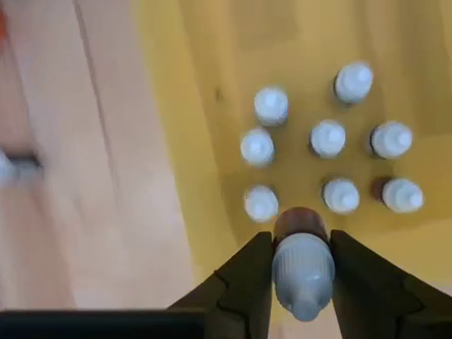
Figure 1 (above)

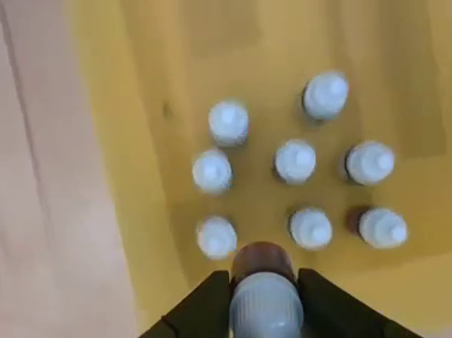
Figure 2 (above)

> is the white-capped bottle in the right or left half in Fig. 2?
right
